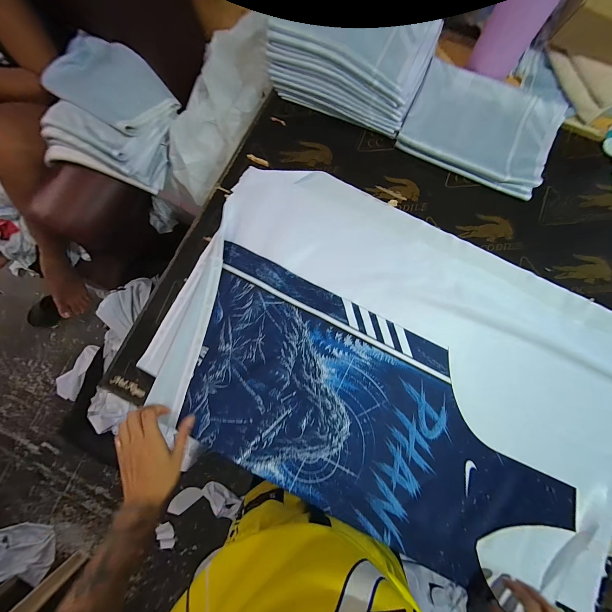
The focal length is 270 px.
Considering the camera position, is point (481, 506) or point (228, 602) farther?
point (481, 506)

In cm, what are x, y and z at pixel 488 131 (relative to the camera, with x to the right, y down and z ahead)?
(37.3, -35.7, 54.3)

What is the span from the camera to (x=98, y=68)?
0.611 meters

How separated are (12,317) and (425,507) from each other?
1.886 meters

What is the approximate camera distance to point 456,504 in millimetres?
448

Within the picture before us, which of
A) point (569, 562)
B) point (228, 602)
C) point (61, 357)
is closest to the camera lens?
point (228, 602)

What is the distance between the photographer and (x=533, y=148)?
21.14 inches

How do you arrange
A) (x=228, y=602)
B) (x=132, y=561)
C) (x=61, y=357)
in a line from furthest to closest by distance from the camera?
(x=61, y=357) > (x=132, y=561) > (x=228, y=602)

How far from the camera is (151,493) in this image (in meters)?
0.396

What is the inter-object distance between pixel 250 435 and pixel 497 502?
1.423ft

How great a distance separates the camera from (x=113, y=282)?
2.961 ft

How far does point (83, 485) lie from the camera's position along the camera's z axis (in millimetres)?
1163

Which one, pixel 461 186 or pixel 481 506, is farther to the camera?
pixel 461 186

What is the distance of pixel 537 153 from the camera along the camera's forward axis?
21.20 inches

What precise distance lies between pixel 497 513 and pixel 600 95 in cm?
78.7

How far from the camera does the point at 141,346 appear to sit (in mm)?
507

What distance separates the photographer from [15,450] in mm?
1184

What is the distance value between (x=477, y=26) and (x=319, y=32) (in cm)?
36.0

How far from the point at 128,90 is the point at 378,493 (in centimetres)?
97.5

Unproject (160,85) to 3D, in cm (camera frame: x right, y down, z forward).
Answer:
(-34.8, -52.7, 63.5)

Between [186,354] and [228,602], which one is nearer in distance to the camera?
[228,602]

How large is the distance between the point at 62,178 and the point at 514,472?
43.08 inches

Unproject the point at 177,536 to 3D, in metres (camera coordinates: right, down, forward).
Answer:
(-0.550, 0.986, 1.139)
